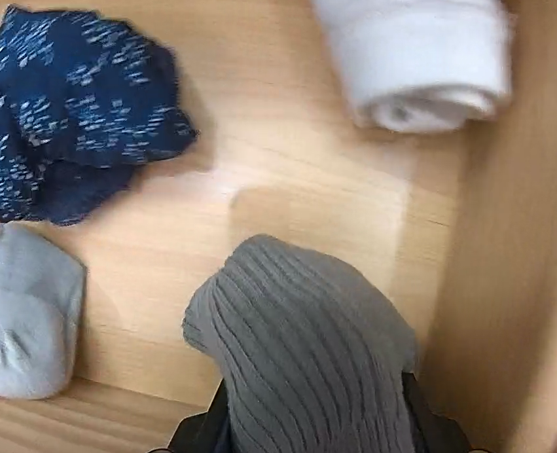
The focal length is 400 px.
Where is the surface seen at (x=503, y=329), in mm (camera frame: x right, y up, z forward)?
(69, -30, 107)

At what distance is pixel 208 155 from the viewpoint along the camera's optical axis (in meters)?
0.165

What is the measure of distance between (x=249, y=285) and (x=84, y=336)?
4.45 inches

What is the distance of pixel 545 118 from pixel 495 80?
20mm

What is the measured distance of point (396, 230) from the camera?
0.164m

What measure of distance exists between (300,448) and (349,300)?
3.8 centimetres

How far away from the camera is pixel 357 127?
16.3 centimetres

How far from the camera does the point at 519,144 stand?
117 millimetres

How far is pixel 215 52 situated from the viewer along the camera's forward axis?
163 millimetres

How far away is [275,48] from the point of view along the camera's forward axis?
0.162 m

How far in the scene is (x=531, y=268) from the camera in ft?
0.327

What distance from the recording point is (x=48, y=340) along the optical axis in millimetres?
141

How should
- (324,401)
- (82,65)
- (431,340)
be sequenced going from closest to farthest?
(324,401) < (82,65) < (431,340)

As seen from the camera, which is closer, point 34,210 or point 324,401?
point 324,401

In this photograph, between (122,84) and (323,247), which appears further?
(323,247)

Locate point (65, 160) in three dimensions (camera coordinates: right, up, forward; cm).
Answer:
(-8.0, 2.7, 13.7)

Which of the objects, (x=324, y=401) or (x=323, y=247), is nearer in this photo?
(x=324, y=401)

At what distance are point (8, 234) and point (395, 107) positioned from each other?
16.7 cm

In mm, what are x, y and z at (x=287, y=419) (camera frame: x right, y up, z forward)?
(1, -43, 82)

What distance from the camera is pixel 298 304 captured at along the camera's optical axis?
9.7 cm

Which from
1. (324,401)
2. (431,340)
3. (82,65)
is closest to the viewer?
(324,401)

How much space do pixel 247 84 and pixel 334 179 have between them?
54 millimetres

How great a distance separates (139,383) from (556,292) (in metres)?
0.172
